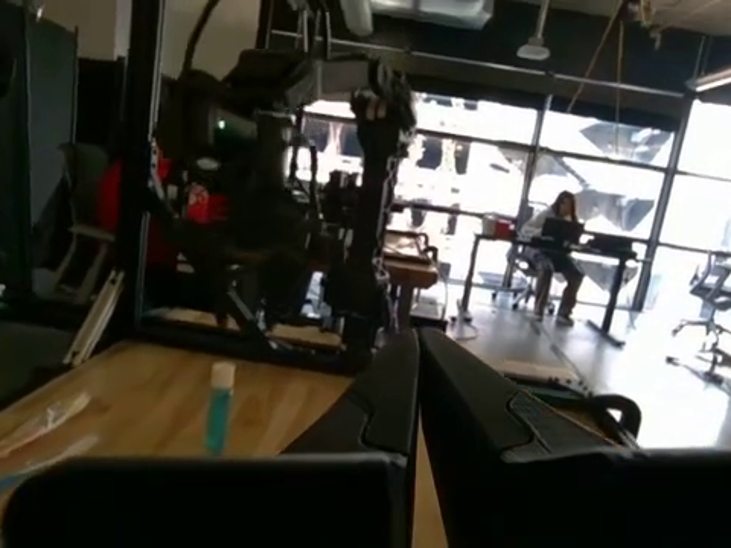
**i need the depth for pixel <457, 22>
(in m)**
4.377 m

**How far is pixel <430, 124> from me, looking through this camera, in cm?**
460.4 cm

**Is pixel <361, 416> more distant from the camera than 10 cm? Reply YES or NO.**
NO

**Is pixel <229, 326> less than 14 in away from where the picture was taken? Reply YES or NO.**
NO

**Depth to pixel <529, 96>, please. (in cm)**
447.8 cm

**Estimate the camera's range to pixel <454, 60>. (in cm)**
447.3 cm

